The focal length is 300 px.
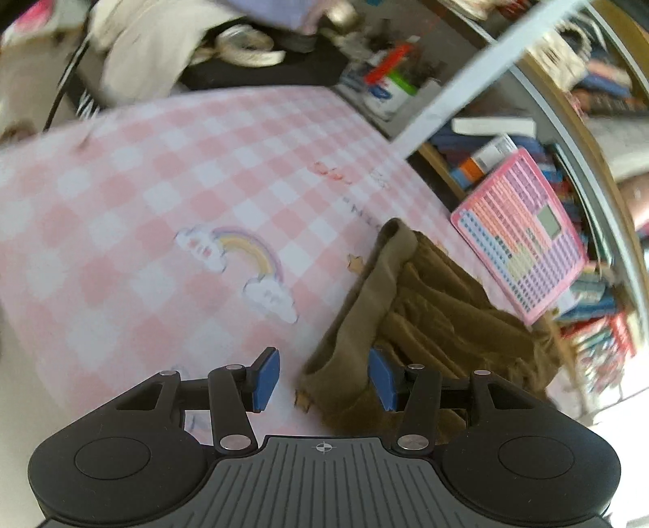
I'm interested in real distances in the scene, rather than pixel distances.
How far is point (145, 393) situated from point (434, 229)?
0.449 meters

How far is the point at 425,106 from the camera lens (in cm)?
51.3

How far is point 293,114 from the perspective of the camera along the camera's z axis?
37.0cm

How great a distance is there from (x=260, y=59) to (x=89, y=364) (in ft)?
1.288

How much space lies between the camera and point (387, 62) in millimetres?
461

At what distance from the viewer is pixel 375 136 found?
1.659 ft

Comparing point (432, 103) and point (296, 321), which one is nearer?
point (296, 321)

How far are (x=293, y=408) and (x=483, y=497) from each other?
161 millimetres

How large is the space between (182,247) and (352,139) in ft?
1.129

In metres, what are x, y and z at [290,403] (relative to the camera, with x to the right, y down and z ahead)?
(-0.023, 0.080, 0.187)

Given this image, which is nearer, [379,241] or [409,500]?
[409,500]

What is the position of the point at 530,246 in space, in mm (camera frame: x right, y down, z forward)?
(405, -67, 499)

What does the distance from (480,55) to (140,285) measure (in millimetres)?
582

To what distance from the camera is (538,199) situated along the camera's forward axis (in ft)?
1.531

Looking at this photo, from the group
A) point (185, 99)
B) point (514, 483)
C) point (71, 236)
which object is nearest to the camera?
point (514, 483)

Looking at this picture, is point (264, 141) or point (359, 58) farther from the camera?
point (359, 58)

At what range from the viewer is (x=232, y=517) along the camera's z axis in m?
0.038

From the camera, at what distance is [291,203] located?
27.9 centimetres

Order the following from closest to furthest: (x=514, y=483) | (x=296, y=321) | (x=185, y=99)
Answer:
(x=514, y=483), (x=296, y=321), (x=185, y=99)

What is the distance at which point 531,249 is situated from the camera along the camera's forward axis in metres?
0.500

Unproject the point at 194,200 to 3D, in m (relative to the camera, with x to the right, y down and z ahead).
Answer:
(-0.102, -0.062, 0.215)

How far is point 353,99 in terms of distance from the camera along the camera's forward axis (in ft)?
1.850

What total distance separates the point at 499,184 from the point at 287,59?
41.9 centimetres
